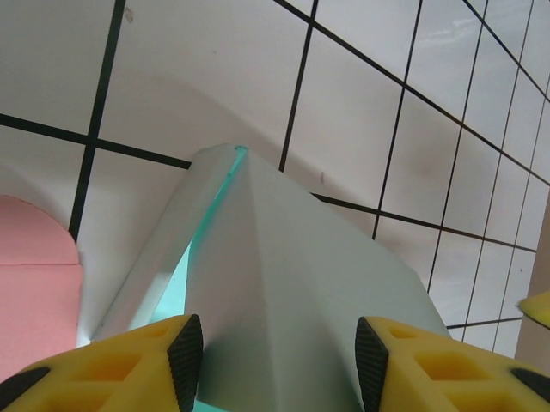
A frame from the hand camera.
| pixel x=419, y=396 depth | 5.6 cm |
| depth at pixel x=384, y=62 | 24.3 cm |
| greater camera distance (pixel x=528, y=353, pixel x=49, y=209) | pixel x=528, y=353 |
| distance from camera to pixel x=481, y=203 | 36.6 cm |
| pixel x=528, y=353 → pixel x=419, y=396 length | 60.4 cm |
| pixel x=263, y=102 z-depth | 18.7 cm |
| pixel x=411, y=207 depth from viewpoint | 28.6 cm |
